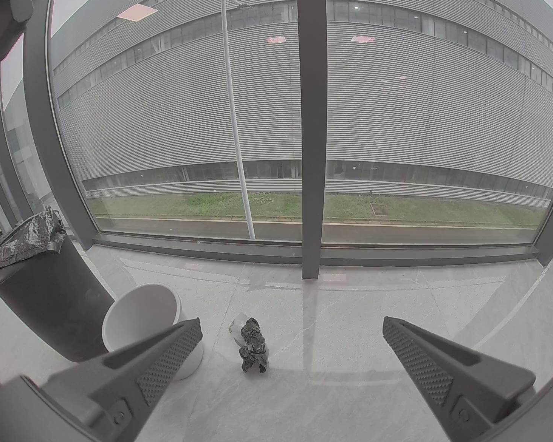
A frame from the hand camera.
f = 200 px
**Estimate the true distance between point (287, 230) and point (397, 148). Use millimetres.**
543 mm.

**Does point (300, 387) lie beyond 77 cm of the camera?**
No.

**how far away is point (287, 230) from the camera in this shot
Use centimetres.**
85.1 cm.

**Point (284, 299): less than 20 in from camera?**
No.

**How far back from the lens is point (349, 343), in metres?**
0.526 m.

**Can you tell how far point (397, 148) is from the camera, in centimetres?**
59.9 cm.

